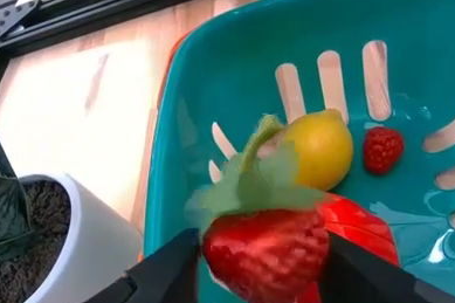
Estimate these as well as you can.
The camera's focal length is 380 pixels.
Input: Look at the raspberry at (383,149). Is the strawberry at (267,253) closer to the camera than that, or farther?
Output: closer
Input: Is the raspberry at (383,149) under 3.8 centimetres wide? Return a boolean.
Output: true
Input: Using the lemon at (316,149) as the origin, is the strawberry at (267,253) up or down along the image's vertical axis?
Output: down
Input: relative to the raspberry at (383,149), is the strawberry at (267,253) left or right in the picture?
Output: left
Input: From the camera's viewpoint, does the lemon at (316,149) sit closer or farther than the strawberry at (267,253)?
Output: farther
